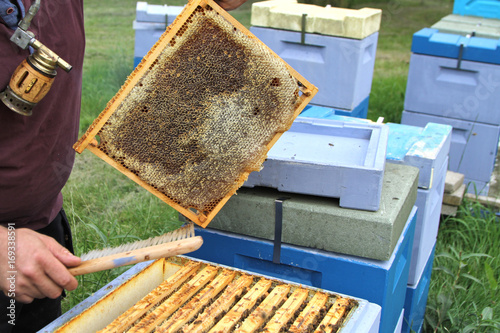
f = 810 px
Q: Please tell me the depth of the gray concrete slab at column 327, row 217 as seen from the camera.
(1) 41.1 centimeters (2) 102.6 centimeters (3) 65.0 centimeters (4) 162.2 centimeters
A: (4) 162.2 centimeters
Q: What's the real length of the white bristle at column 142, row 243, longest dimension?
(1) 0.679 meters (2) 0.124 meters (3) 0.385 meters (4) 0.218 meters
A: (4) 0.218 meters
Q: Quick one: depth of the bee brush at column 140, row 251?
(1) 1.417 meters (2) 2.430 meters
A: (1) 1.417 meters
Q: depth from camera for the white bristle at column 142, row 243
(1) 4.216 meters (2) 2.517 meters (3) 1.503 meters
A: (3) 1.503 meters
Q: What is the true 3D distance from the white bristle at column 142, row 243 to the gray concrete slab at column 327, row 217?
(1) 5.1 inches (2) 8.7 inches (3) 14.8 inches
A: (3) 14.8 inches
